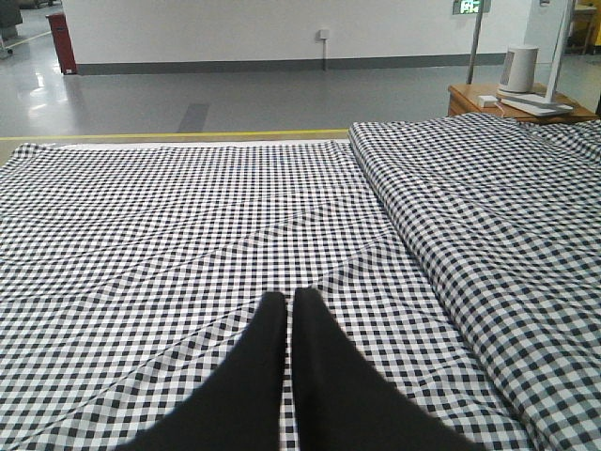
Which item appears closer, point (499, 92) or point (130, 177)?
point (130, 177)

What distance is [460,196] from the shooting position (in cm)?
94.5

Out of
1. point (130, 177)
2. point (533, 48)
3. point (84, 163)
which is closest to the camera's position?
point (130, 177)

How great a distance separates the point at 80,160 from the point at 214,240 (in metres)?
0.641

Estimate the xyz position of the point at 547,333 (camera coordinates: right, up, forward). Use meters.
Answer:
(0.330, -0.163, 0.601)

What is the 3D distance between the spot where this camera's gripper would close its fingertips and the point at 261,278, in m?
0.746

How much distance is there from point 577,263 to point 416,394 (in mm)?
341

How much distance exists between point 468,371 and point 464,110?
1.471 m

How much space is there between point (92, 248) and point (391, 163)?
704 millimetres

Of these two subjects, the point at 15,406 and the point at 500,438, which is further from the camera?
the point at 15,406

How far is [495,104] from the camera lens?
5.745 ft

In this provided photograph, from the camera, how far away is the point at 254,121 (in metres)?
3.345

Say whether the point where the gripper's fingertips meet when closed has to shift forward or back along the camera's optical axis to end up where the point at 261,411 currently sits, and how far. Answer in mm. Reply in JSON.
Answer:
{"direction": "back", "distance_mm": 54}

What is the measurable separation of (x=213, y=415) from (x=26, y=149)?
63.12 inches

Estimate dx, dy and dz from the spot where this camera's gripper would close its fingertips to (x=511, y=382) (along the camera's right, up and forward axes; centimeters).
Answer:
(27.4, -19.0, 46.2)

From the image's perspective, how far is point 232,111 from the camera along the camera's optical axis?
3557 millimetres

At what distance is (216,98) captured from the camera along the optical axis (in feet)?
12.732

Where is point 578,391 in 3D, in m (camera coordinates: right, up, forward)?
(0.324, -0.208, 0.526)

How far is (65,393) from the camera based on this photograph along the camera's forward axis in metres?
0.640

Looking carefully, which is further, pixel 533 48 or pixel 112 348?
pixel 533 48

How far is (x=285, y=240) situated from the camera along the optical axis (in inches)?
38.14

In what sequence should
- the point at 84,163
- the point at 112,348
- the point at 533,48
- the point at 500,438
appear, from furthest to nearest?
the point at 533,48 → the point at 84,163 → the point at 112,348 → the point at 500,438

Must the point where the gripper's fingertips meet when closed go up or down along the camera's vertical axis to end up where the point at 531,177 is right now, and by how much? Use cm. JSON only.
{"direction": "up", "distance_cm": 9.2}

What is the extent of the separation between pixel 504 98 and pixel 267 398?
198.7 cm

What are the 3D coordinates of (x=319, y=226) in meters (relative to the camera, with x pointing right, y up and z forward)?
(0.064, -0.046, 1.012)

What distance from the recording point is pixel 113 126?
131.48 inches

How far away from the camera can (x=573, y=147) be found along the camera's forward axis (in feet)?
4.172
